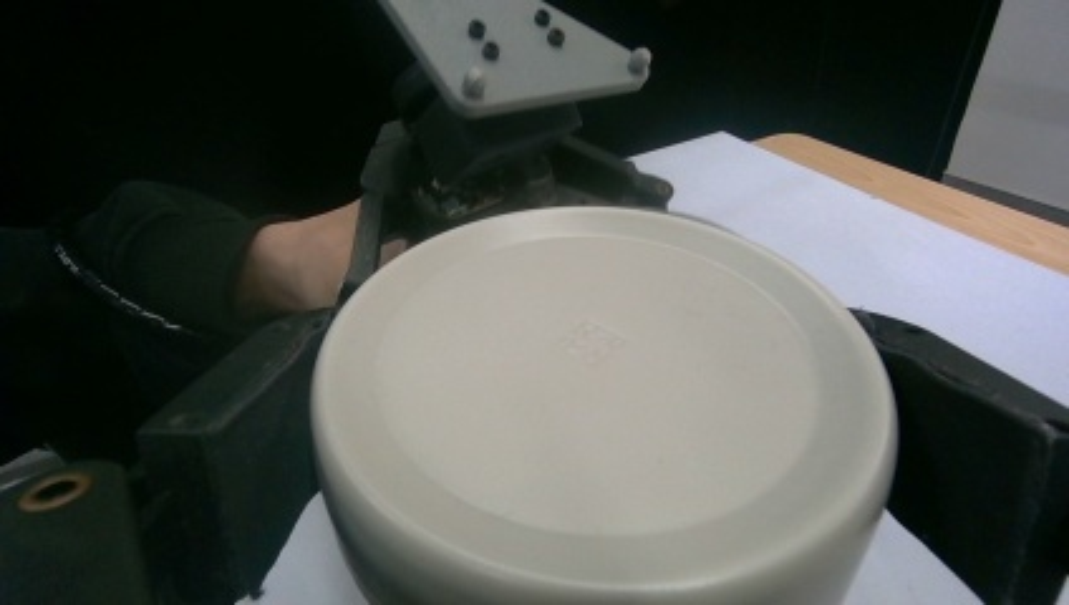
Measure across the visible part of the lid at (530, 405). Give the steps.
Physical size: about 7.2 cm
Edge pixels: (311, 405), (893, 405)
Apparent size = 893 - 311 = 582 px
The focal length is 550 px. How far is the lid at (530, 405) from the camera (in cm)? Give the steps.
Depth = focal length * physical size / apparent size = 550 * 7.2 / 582 = 6.8 cm
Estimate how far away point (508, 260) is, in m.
0.090
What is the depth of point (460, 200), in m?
0.173
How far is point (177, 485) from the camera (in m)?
0.059
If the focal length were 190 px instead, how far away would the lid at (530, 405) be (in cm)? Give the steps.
Depth = focal length * physical size / apparent size = 190 * 7.2 / 582 = 2.4 cm
